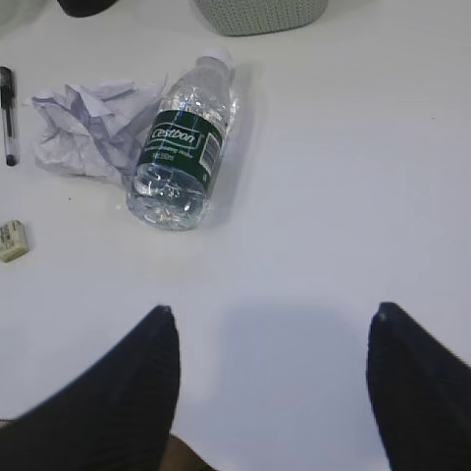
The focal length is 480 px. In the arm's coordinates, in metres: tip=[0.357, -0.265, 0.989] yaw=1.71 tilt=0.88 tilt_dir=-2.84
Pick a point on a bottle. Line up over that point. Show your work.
Bottle: pixel (180, 157)
Where the gripper would land: (330, 394)
Offset right in the picture ≈ -0.100 m
Offset up in the picture ≈ 0.170 m
Picture right, in the arm's axes = (cos(yaw), sin(yaw)) = (cos(1.71), sin(1.71)) = (-0.139, 0.990)
Picture up, in the arm's axes = (-sin(yaw), cos(yaw)) = (-0.990, -0.139)
Move = offset right × picture right + offset up × picture up = -0.100 × (-0.139, 0.990) + 0.170 × (-0.990, -0.139) = (-0.154, -0.123) m
Target = tip + move = (0.357, -0.265) + (-0.154, -0.123) = (0.203, -0.388) m
Distance to move = √((-0.154)² + (-0.123)²) = 0.197 m
Already lined up (within 0.02 m)? 0.197 ≥ 0.02, so no
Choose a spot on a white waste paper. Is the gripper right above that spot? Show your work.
White waste paper: pixel (92, 137)
Where the gripper would land: (330, 394)
Offset right in the picture ≈ -0.171 m
Offset up in the picture ≈ 0.193 m
Picture right, in the arm's axes = (cos(yaw), sin(yaw)) = (cos(1.71), sin(1.71)) = (-0.139, 0.990)
Picture up, in the arm's axes = (-sin(yaw), cos(yaw)) = (-0.990, -0.139)
Move = offset right × picture right + offset up × picture up = -0.171 × (-0.139, 0.990) + 0.193 × (-0.990, -0.139) = (-0.167, -0.196) m
Target = tip + move = (0.357, -0.265) + (-0.167, -0.196) = (0.190, -0.461) m
Distance to move = √((-0.167)² + (-0.196)²) = 0.257 m
Lined up (within 0.02 m)? 0.257 ≥ 0.02, so no
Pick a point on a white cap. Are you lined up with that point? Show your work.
White cap: pixel (219, 53)
Where the gripper would land: (330, 394)
Offset right in the picture ≈ -0.081 m
Offset up in the picture ≈ 0.295 m
Picture right, in the arm's axes = (cos(yaw), sin(yaw)) = (cos(1.71), sin(1.71)) = (-0.139, 0.990)
Picture up, in the arm's axes = (-sin(yaw), cos(yaw)) = (-0.990, -0.139)
Move = offset right × picture right + offset up × picture up = -0.081 × (-0.139, 0.990) + 0.295 × (-0.990, -0.139) = (-0.281, -0.121) m
Target = tip + move = (0.357, -0.265) + (-0.281, -0.121) = (0.076, -0.386) m
Distance to move = √((-0.281)² + (-0.121)²) = 0.306 m
Lined up (within 0.02 m)? 0.306 ≥ 0.02, so no
